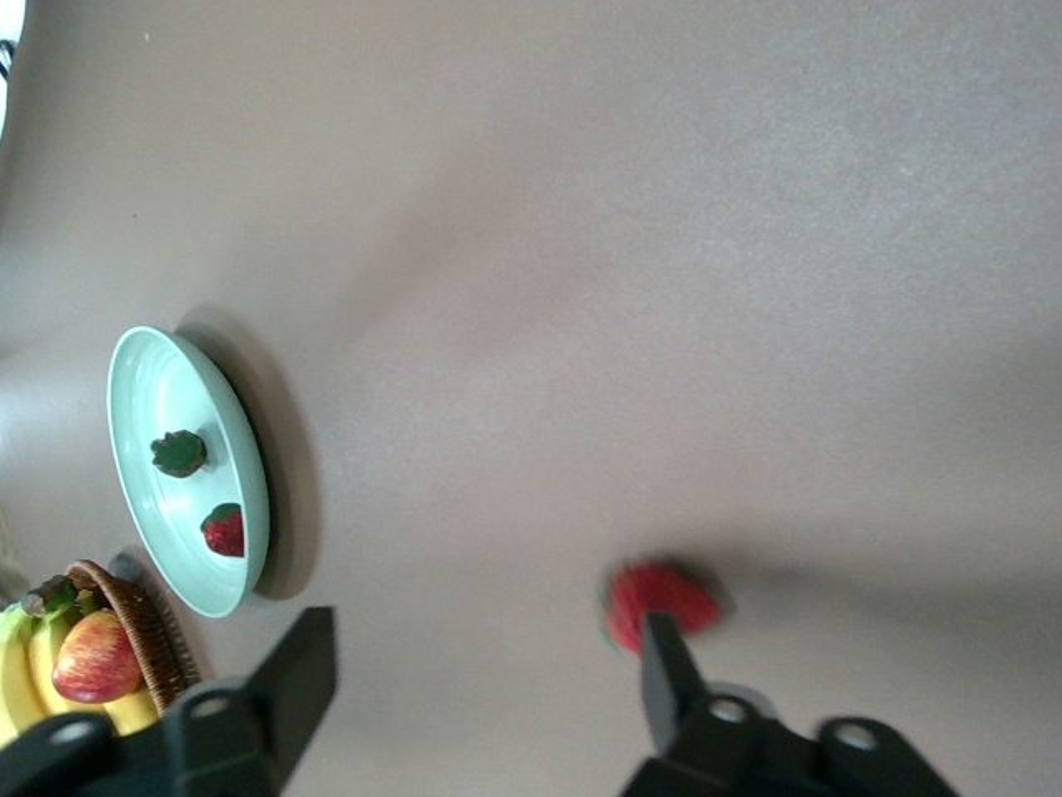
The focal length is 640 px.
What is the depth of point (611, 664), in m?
0.26
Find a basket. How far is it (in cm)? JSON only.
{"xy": [141, 640], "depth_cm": 55.1}
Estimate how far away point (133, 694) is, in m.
0.56
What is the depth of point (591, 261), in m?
0.23
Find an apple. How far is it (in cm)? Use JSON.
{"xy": [97, 658], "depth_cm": 54.0}
